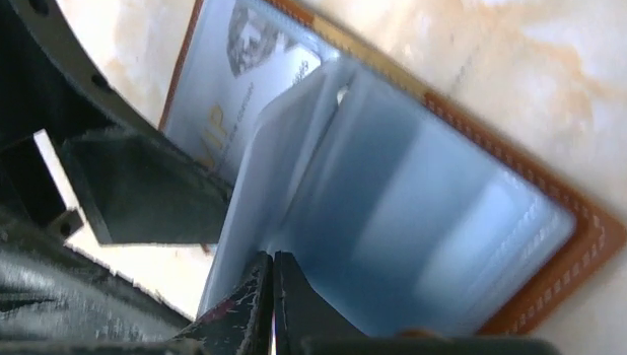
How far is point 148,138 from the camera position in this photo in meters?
0.148

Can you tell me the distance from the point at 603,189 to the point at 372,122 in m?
0.058

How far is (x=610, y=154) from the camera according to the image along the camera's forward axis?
99mm

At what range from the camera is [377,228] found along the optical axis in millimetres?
131

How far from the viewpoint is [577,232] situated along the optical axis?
0.103 meters

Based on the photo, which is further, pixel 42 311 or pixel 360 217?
pixel 360 217

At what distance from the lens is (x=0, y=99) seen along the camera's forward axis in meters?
0.142

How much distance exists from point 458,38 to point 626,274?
0.068 m

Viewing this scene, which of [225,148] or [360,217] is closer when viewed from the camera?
[360,217]

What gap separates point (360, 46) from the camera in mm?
135

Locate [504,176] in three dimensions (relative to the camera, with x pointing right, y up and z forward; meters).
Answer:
(0.047, 0.000, 0.110)

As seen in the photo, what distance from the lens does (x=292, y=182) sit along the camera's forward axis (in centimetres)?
14.0

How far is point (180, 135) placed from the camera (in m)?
0.179

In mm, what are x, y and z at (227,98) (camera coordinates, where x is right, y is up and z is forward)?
(-31, 28, 159)

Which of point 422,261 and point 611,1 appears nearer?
point 611,1

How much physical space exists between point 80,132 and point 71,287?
73 millimetres

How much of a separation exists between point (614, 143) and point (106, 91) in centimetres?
15.2
